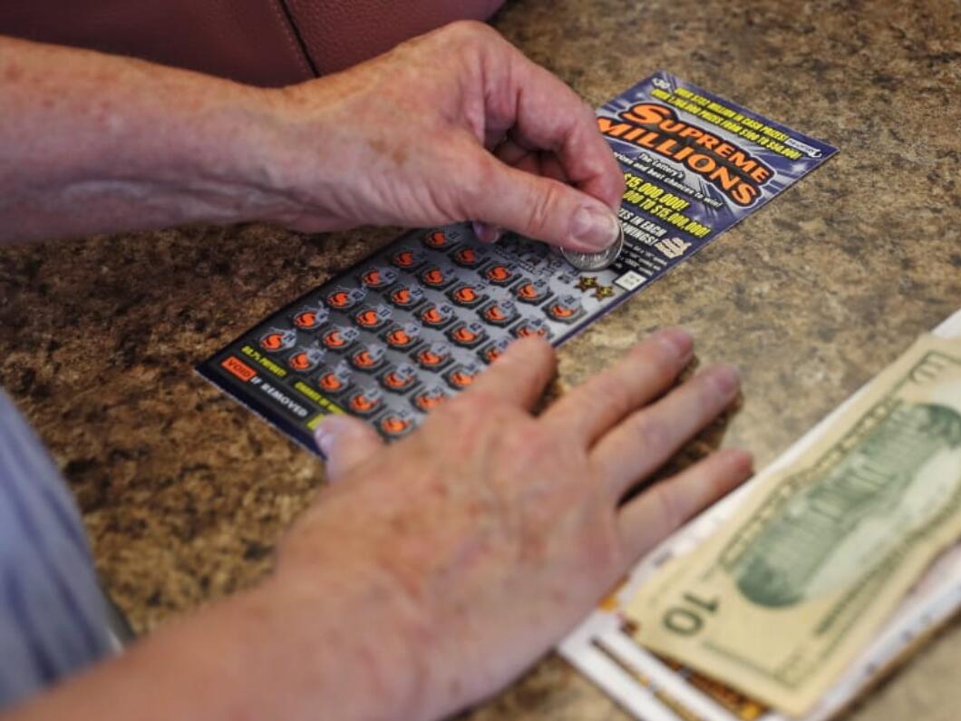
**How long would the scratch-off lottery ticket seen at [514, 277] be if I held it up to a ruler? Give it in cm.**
23.3 cm

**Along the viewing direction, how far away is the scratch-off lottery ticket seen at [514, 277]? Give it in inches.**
26.5 in

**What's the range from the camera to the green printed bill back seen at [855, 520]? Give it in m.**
0.577 m

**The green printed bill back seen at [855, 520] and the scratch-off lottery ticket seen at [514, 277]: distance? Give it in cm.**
17.2 cm

